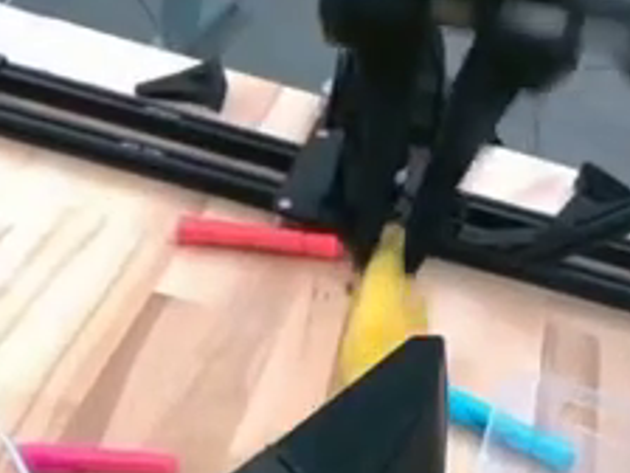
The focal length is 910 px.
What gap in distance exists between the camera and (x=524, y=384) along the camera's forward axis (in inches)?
25.28

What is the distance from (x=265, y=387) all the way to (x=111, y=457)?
107mm

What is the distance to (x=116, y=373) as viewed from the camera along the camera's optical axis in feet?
1.994

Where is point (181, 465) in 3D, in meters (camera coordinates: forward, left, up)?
(0.559, 0.074, -0.134)

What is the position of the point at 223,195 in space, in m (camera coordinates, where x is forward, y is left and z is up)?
(0.754, 0.068, 0.033)

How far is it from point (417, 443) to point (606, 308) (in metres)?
0.675

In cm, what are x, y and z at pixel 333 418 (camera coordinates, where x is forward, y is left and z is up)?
(8.3, -0.2, -1.6)

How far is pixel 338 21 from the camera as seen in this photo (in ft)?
0.831

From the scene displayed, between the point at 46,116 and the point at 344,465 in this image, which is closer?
the point at 344,465

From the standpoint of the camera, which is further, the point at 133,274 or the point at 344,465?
the point at 133,274

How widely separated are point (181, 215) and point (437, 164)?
47.5cm

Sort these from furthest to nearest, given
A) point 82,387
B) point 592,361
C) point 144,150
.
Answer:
point 144,150
point 592,361
point 82,387

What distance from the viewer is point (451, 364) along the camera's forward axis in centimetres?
64.8

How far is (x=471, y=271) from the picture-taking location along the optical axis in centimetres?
72.8

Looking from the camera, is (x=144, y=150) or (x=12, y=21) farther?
(x=12, y=21)

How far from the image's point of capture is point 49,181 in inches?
29.25

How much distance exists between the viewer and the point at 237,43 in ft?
8.587

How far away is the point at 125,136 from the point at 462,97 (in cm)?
55.6

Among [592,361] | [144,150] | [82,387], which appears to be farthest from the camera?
[144,150]

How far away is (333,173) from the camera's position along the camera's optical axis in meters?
0.750

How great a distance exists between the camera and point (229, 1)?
2.746 m

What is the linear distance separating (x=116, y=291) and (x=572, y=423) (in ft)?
1.074

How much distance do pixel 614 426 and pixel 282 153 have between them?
352 millimetres
